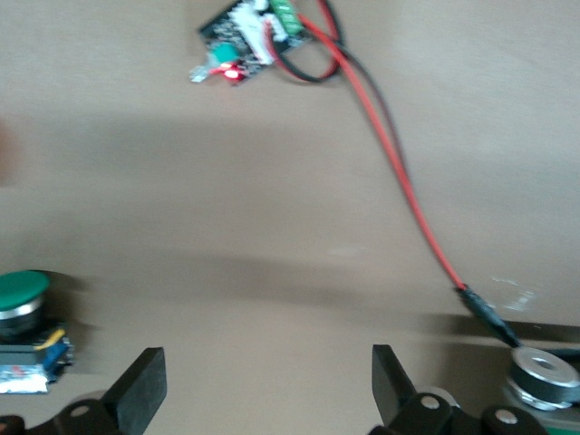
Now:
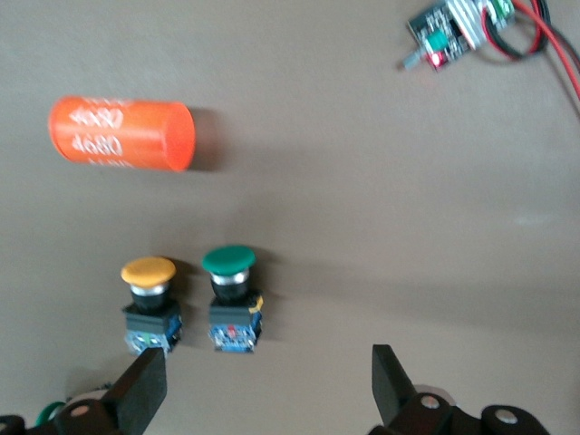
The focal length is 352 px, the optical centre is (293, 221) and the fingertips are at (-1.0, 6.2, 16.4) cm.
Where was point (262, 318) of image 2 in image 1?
[71, 350]
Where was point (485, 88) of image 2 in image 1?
[287, 108]
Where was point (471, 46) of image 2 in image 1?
[265, 63]
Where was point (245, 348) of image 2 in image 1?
[36, 390]
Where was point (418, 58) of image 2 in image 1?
[211, 70]
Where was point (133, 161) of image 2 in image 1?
out of view
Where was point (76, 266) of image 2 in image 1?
out of view
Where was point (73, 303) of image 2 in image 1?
out of view
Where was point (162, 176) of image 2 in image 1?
out of view
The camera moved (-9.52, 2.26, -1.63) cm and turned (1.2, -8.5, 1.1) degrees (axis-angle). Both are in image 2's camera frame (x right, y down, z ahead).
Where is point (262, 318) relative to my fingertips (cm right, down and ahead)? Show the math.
In image 1: (71, 350)
Lens distortion: small
With the camera's turn undone = (71, 350) rotated by (-1.2, 8.5, -1.1) degrees = (139, 352)
Disparity in x = 139 - 262 = -123 px
Pixels from centre = 139 - 293 = -154 px
Depth = (focal length * move right - pixels from centre * move ahead) / disparity = (352 * (-9.52) - (-154) * (-1.63)) / (-123) = (-3351.04 - 251.02) / (-123) = -3602.06 / (-123) = 29.3 cm
Right of the camera = (x - centre x) * depth / focal length = (262 - 293) * 29.3 / 352 = -2.6 cm
Down from the camera = (y - centre y) * depth / focal length = (318 - 221) * 29.3 / 352 = 8.1 cm
Offset = (right, down, depth) - fingertips = (-2.6, 8.1, 29.3) - (-1.0, 6.2, 16.4) = (-1.6, 1.9, 12.9) cm
Would the fingertips close on that exact spot? no
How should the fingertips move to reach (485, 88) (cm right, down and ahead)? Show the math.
In image 1: (287, 108)
Lens distortion: small
With the camera's turn undone = (287, 108) rotated by (-1.2, 8.5, -1.1) degrees = (337, 115)
Disparity in x = 337 - 485 = -148 px
Pixels from centre = 337 - 293 = 44 px
Depth = (focal length * move right - pixels from centre * move ahead) / disparity = (352 * (-9.52) - 44 * (-1.63)) / (-148) = (-3351.04 - (-71.72)) / (-148) = -3279.32 / (-148) = 22.2 cm
Right of the camera: about 12.3 cm
Down from the camera: about -8.5 cm
Offset = (right, down, depth) - fingertips = (12.3, -8.5, 22.2) - (-1.0, 6.2, 16.4) = (13.3, -14.7, 5.8) cm
Would the fingertips close on that exact spot? no
